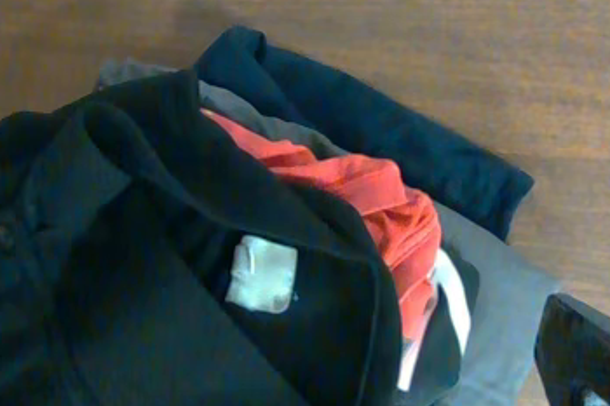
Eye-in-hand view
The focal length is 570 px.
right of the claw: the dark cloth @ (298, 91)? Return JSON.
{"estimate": true}

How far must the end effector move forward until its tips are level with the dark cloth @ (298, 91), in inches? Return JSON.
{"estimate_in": 11.5}

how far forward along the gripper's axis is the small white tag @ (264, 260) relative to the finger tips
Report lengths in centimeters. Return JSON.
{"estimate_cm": 11.5}

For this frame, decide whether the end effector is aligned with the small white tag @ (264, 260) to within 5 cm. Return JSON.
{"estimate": false}

